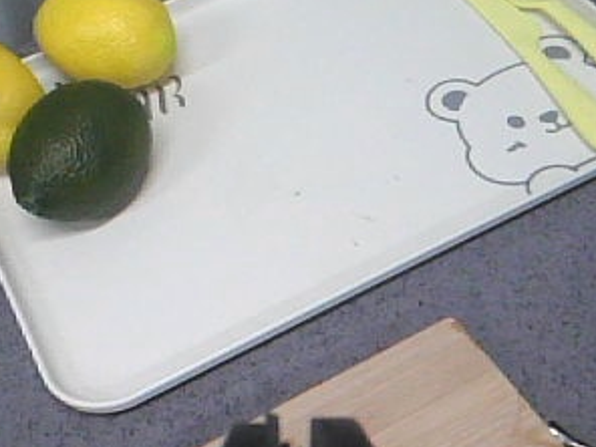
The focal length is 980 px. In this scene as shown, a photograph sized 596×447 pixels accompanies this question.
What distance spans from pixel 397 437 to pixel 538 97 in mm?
236

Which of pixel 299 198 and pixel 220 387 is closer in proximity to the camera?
pixel 220 387

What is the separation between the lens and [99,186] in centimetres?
50.3

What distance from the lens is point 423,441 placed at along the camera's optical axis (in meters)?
0.420

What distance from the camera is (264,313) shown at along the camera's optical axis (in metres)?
0.486

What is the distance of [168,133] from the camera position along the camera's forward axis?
0.577 metres

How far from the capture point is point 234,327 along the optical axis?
0.483 metres

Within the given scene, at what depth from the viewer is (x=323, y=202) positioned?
1.742ft

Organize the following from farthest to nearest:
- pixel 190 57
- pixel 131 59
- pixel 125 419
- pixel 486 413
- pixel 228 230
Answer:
1. pixel 190 57
2. pixel 131 59
3. pixel 228 230
4. pixel 125 419
5. pixel 486 413

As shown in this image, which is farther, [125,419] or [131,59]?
[131,59]

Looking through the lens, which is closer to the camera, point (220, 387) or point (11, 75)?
point (220, 387)

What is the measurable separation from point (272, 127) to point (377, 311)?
14.2 cm

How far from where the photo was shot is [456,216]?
1.690 feet

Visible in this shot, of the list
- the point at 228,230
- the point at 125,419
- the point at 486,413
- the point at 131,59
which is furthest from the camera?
the point at 131,59

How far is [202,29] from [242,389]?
0.269m

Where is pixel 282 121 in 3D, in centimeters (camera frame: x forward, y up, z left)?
(57.4, 5.9, 0.9)

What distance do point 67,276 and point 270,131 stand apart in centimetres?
14.3

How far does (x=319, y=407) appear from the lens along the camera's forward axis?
0.434 meters

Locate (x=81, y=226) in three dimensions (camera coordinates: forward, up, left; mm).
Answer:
(537, -2, 118)

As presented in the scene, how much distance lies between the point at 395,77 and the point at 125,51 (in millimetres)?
158

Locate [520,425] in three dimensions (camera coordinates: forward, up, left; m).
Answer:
(0.421, -0.087, -0.095)

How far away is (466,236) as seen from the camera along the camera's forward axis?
497 mm

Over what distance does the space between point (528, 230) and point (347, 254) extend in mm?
94
